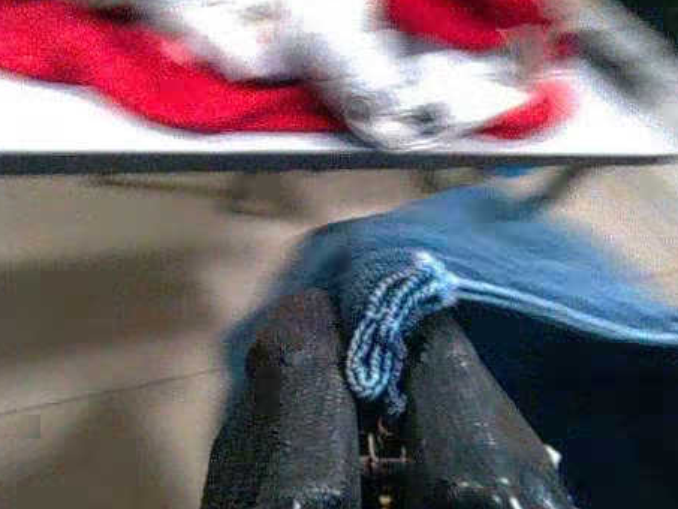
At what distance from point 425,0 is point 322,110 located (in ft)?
0.41

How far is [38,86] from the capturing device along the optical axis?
307 mm

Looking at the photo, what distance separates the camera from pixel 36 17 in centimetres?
33.4

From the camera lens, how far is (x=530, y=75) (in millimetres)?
481

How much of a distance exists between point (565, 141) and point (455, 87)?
14.5 cm

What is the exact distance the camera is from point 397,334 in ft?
0.24

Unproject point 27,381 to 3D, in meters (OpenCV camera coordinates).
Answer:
(-0.475, 0.194, 0.892)

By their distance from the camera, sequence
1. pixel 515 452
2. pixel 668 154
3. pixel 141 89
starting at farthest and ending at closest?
1. pixel 668 154
2. pixel 141 89
3. pixel 515 452

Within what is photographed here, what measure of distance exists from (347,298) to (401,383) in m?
0.01

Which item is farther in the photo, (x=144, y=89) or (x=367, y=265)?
(x=144, y=89)

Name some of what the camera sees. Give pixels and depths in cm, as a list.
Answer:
- waistband hem [385, 330]: 7.2 cm

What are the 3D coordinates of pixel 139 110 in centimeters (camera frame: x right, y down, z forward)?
(-10.8, -7.8, 32.4)

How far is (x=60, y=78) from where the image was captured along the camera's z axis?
0.32 meters

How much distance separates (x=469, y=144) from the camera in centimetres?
46.2

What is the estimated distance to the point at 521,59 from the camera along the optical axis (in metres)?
0.48

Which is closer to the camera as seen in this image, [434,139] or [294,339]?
[294,339]

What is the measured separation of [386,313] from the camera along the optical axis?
0.07 metres

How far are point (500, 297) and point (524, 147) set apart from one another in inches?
17.05
